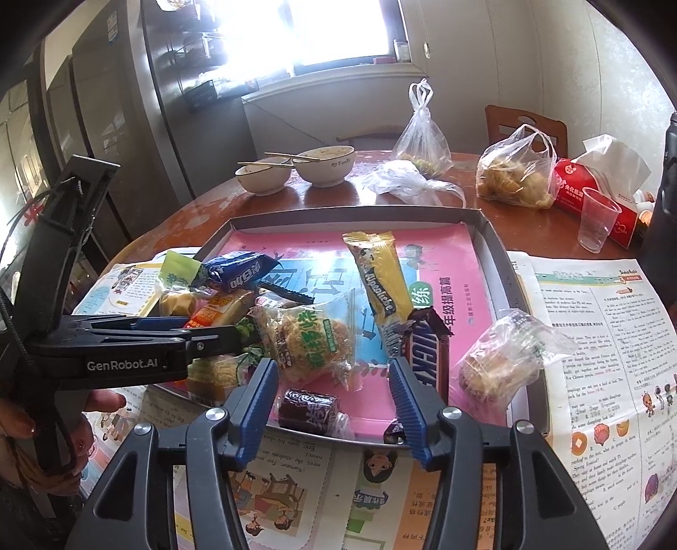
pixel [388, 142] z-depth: 108.1 centimetres
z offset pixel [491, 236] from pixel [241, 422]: 13.6 centimetres
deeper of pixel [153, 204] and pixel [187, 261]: pixel [153, 204]
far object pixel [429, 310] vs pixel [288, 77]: pixel [288, 77]
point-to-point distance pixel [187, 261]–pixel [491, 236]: 30.1 centimetres
